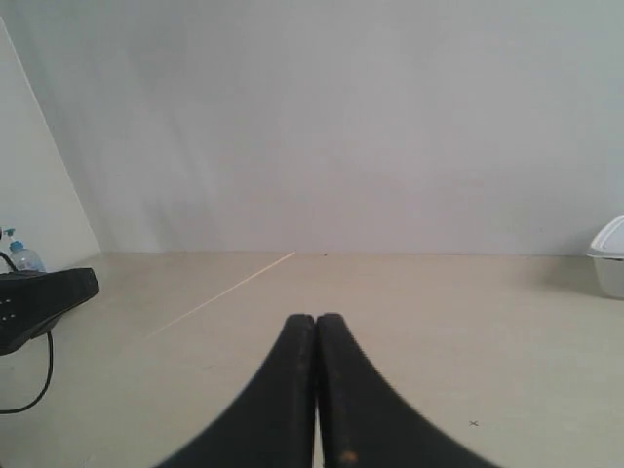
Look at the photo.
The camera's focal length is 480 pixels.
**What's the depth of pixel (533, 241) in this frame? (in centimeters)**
79.6 centimeters

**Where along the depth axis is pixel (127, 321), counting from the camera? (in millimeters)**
1027 millimeters

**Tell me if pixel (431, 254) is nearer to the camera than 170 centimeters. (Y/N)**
Y

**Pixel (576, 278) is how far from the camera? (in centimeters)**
68.0 centimeters

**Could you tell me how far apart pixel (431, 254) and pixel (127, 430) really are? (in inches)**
23.4 inches

